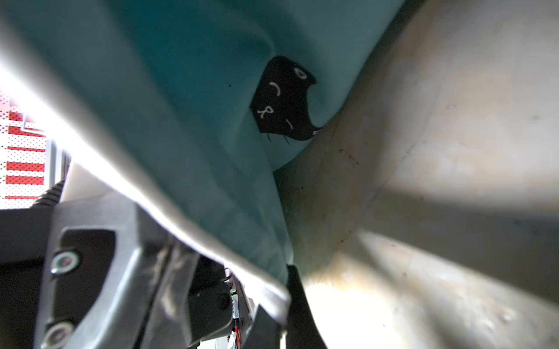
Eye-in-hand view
* **which nearer the surface at (327, 191) vs the surface at (369, 273):** the surface at (369, 273)
* **the surface at (449, 223) camera depth:** 7.5 cm
* **distance from camera to the surface at (481, 283):** 6.6 cm
* **the surface at (228, 302) distance from viewpoint:** 11.1 cm
* **the surface at (454, 165) distance from viewpoint:** 7.2 cm
